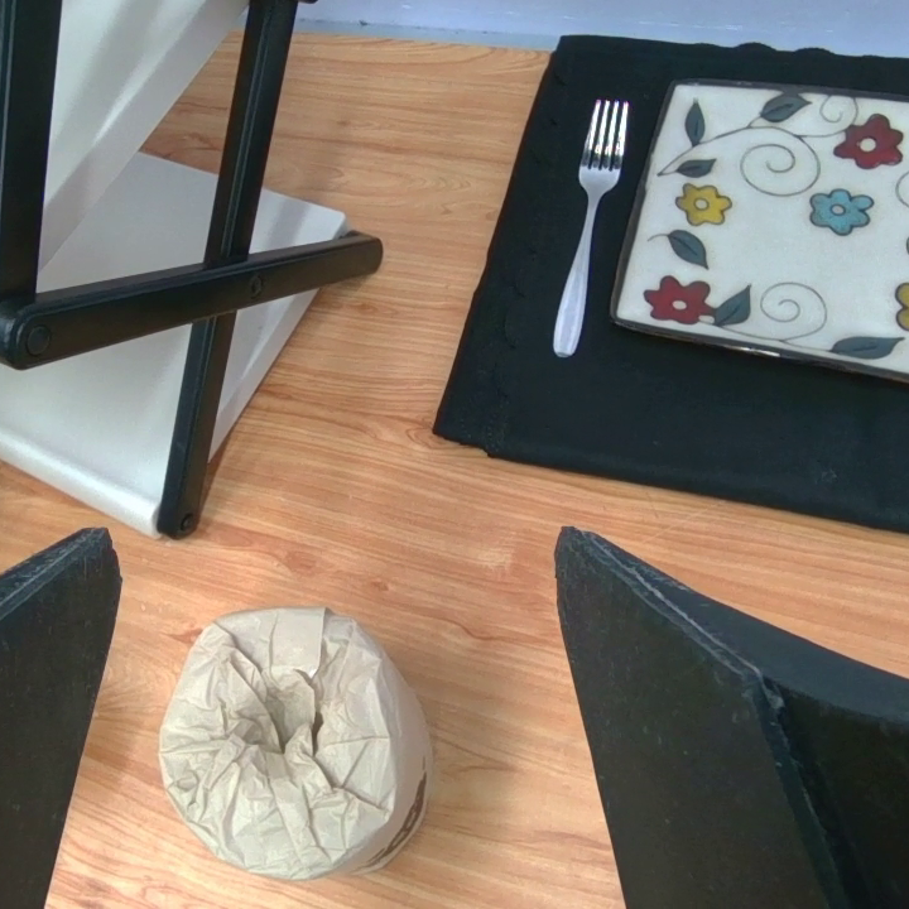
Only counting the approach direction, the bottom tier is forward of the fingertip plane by 262 millimetres.
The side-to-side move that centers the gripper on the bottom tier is 169 millimetres to the left.
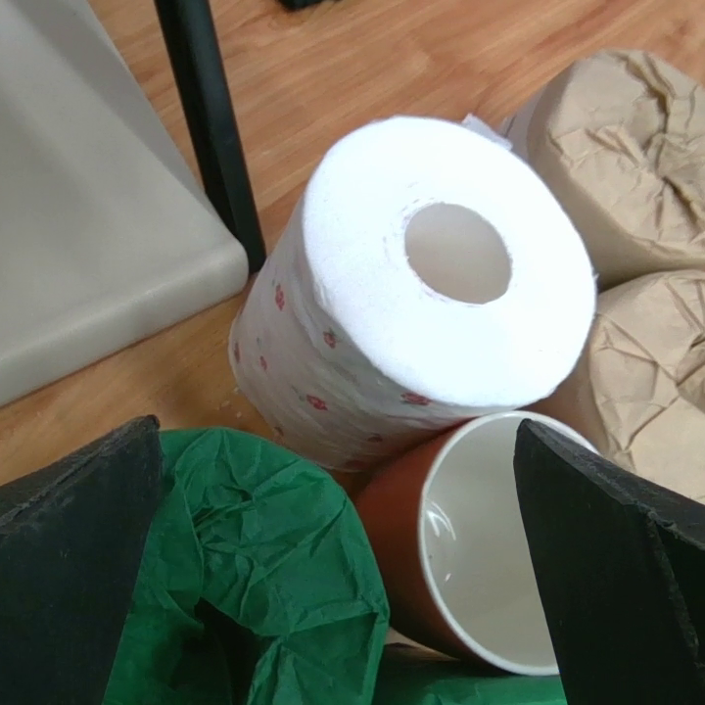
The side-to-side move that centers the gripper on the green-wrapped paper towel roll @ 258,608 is 18 millimetres to the left.
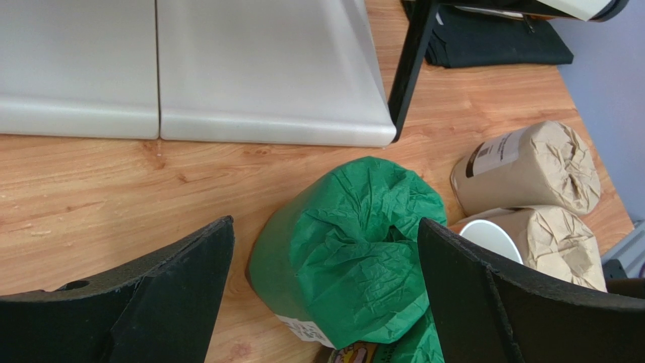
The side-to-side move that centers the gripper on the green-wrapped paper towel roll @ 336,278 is 6 millimetres to the right.
